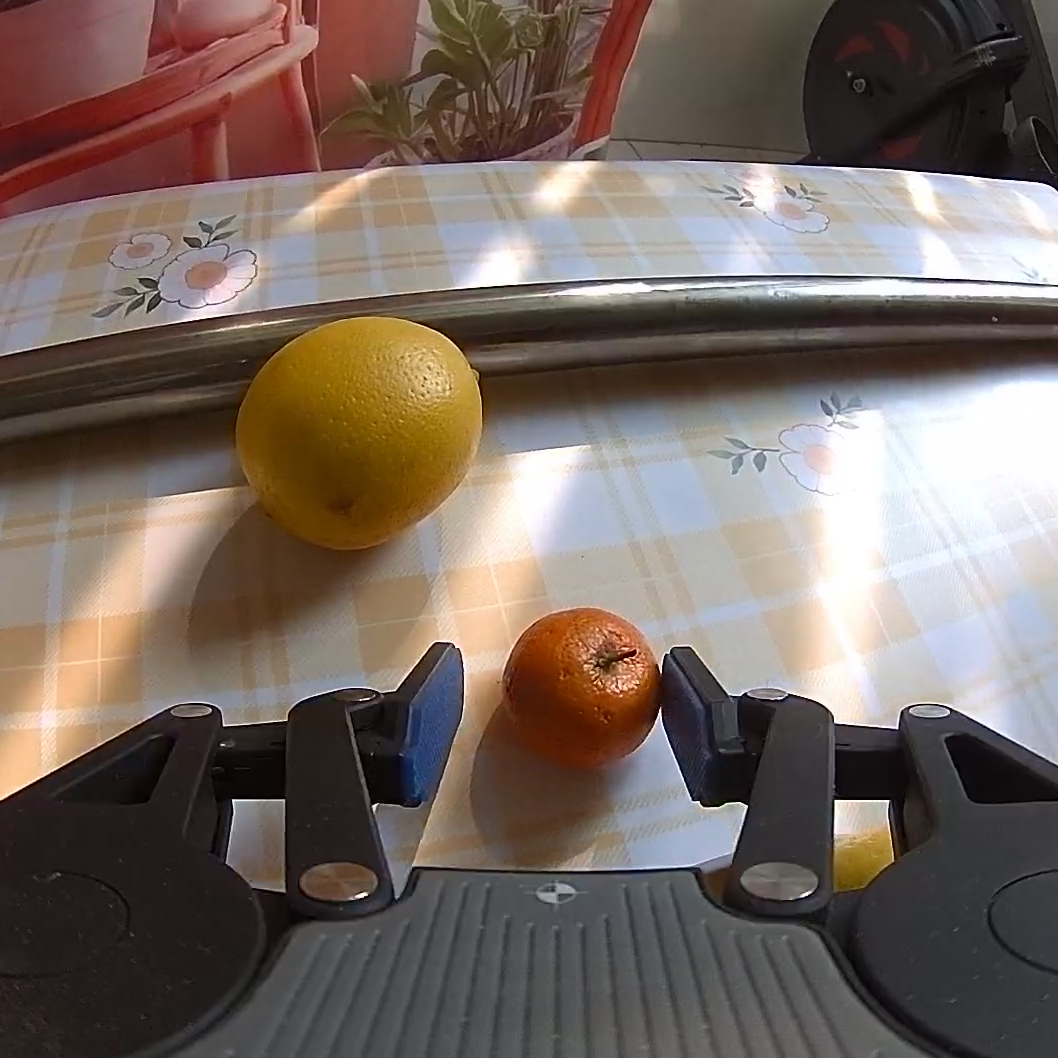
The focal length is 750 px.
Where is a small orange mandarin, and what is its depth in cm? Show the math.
Location: (580, 684)
Endpoints: (581, 607), (581, 768)
Size in the image = 768 − 607 = 161 px
Physical size ≈ 3.4 cm
Depth = focal length × physical size ÷ size in the image = 750 × 3.4 ÷ 161 = 15.8 cm
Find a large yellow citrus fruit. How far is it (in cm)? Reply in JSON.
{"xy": [357, 430], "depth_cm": 15.8}
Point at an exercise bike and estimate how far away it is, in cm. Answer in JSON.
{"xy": [973, 69], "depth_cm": 82.4}
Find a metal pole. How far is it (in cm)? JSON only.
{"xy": [722, 309], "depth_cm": 23.7}
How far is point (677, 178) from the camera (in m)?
0.346
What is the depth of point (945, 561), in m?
0.217
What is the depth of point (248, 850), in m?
0.137
